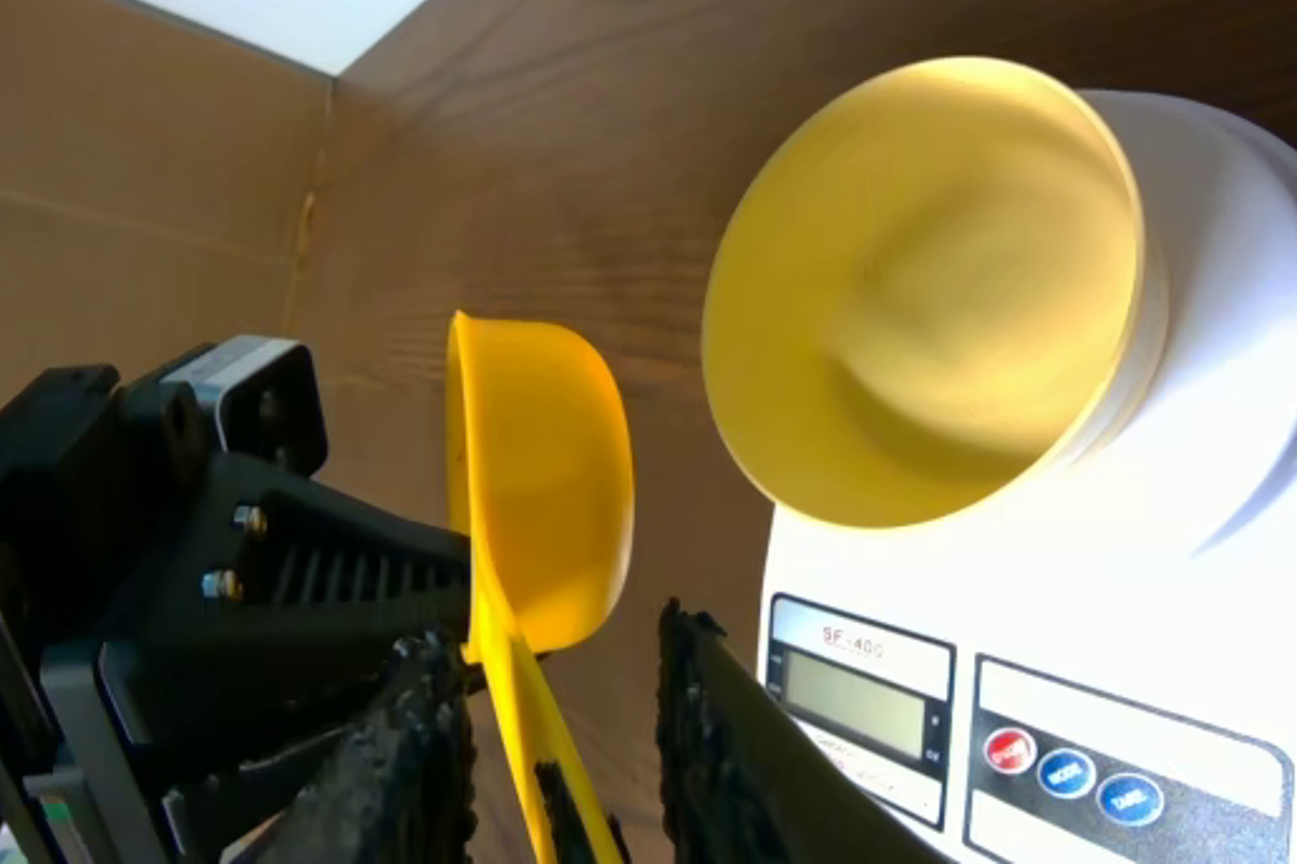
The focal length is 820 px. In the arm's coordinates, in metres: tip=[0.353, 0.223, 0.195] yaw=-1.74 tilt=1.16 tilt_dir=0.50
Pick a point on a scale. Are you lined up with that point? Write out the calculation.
Scale: at (1053, 661)
Going straight down, the gripper lands at: (537, 706)
Offset right in the image ≈ -0.022 m (as if seen from straight overhead; perspective puts the point's pixel right of the landing spot)
Offset up in the image ≈ 0.015 m
Image right, in the arm's axes = (cos(yaw), sin(yaw)) = (cos(-1.74), sin(-1.74)) = (-0.168, -0.986)
Image up, in the arm's axes = (-sin(yaw), cos(yaw)) = (0.986, -0.168)
Move = offset right × image right + offset up × image up = -0.022 × (-0.168, -0.986) + 0.015 × (0.986, -0.168) = (0.018, 0.019) m
Target = tip + move = (0.353, 0.223) + (0.018, 0.019) = (0.371, 0.242) m
Distance to move = √(0.018² + 0.019²) = 0.026 m
Lined up (within 0.02 m)? 0.026 ≥ 0.02, so no
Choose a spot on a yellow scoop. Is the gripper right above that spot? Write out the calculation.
Yellow scoop: at (537, 439)
Going straight down, the gripper lands at: (537, 706)
Offset right in the image ≈ -0.026 m
Offset up in the image ≈ 0.044 m
Image right, in the arm's axes = (cos(yaw), sin(yaw)) = (cos(-1.74), sin(-1.74)) = (-0.168, -0.986)
Image up, in the arm's axes = (-sin(yaw), cos(yaw)) = (0.986, -0.168)
Move = offset right × image right + offset up × image up = -0.026 × (-0.168, -0.986) + 0.044 × (0.986, -0.168) = (0.048, 0.018) m
Target = tip + move = (0.353, 0.223) + (0.048, 0.018) = (0.401, 0.241) m
Distance to move = √(0.048² + 0.018²) = 0.051 m
Lined up (within 0.02 m)? 0.051 ≥ 0.02, so no
